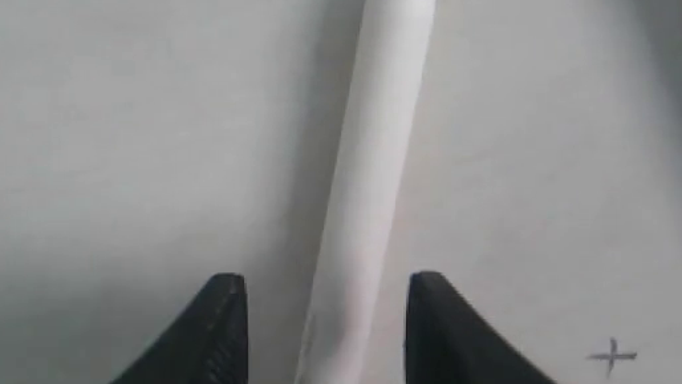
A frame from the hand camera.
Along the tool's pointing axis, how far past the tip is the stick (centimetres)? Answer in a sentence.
The stick lies ahead of the gripper tips, along the gripper axis, by 2.9 cm.

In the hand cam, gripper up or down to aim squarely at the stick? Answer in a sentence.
As shown by the wrist cam, the gripper reaches the stick in aim by moving up.

